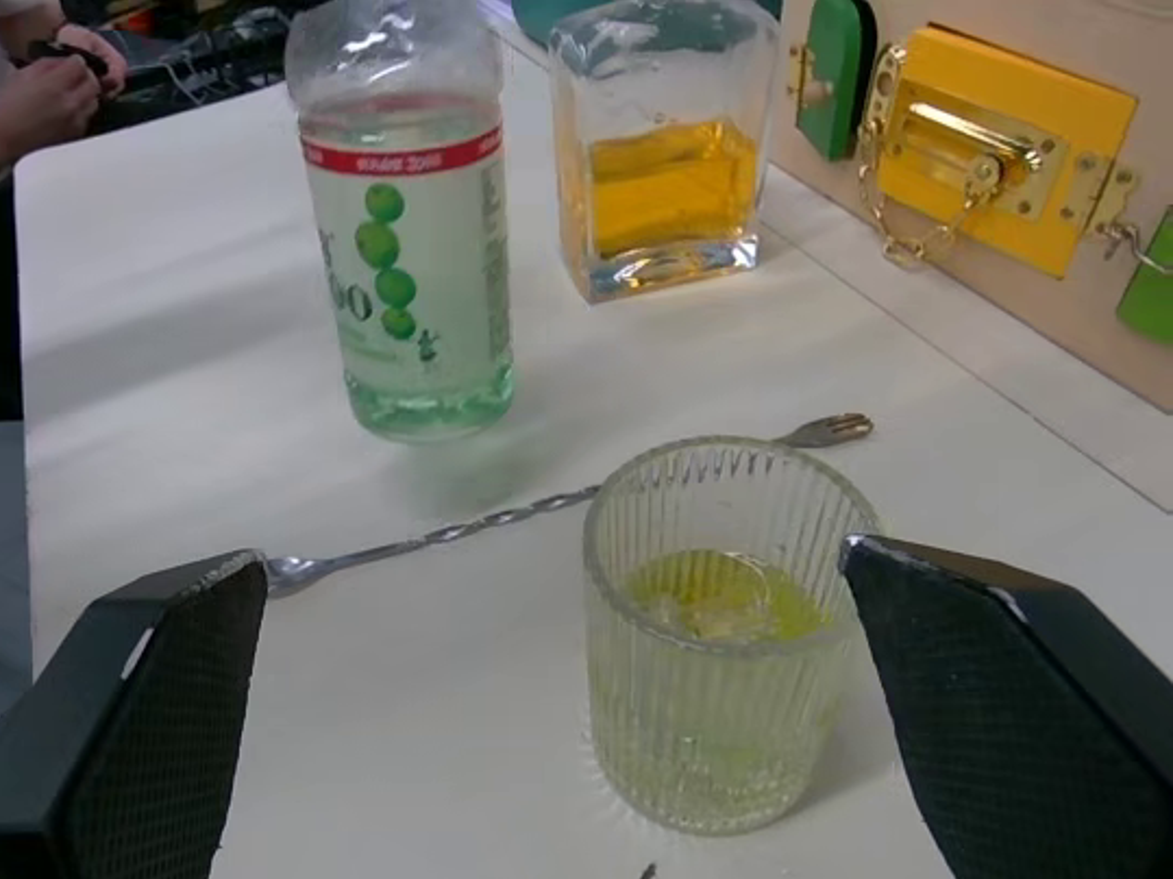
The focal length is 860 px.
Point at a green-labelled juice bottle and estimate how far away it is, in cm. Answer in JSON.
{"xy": [392, 77], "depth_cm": 25.8}
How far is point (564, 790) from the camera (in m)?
0.259
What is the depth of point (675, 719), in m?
0.204
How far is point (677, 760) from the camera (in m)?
0.218
